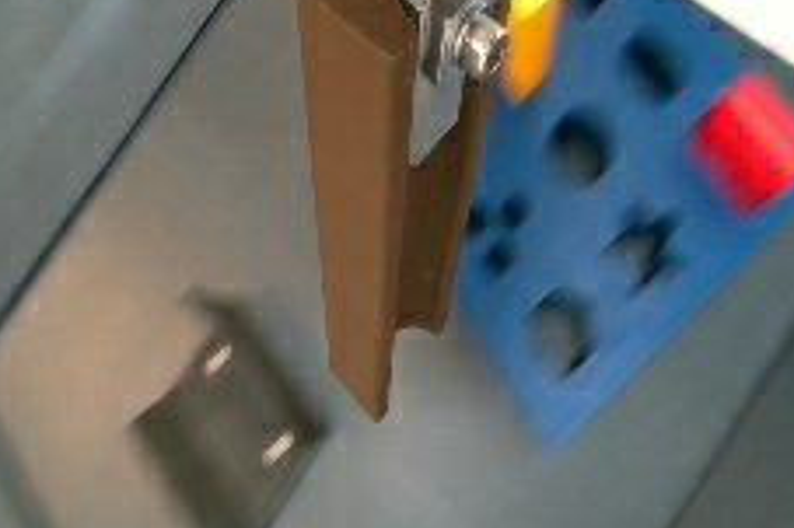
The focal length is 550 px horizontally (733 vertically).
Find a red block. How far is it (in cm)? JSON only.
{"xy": [753, 138], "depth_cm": 31.2}
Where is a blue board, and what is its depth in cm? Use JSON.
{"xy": [645, 225], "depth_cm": 36.6}
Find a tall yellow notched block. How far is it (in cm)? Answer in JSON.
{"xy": [529, 26], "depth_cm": 31.8}
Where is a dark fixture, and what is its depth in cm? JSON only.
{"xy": [239, 424], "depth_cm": 44.3}
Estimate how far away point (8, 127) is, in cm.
48.3
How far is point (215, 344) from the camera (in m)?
0.460
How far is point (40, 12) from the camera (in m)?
0.473
